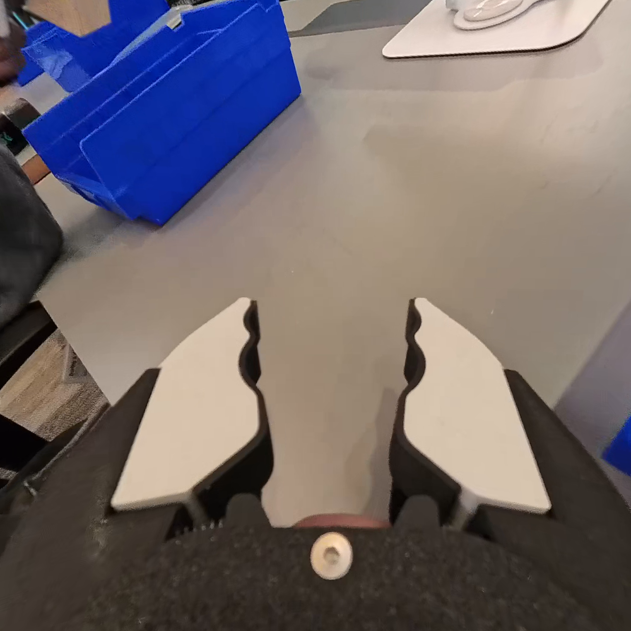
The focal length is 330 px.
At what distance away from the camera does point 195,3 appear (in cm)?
114.8

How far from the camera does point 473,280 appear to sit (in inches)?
8.09

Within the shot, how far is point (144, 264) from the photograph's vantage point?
36.2 cm

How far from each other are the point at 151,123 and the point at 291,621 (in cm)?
40.0

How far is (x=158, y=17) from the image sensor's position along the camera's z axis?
2.847 feet

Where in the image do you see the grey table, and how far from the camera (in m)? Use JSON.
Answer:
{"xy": [454, 168], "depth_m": 0.269}

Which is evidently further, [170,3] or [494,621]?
[170,3]

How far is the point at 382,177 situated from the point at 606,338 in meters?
0.212

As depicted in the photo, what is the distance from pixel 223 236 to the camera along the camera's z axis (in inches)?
13.29

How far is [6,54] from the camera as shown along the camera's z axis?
1.019ft

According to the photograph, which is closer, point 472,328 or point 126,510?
point 126,510

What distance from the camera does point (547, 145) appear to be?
0.802 feet

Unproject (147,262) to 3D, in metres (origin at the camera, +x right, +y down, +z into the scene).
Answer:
(-0.173, -0.055, 0.363)

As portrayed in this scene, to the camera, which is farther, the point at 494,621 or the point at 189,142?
the point at 189,142

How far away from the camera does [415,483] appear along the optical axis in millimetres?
70

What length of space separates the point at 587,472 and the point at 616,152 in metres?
0.261

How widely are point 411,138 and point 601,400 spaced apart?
269mm

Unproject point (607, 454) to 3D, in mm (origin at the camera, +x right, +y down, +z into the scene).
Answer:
(103, 49, 109)
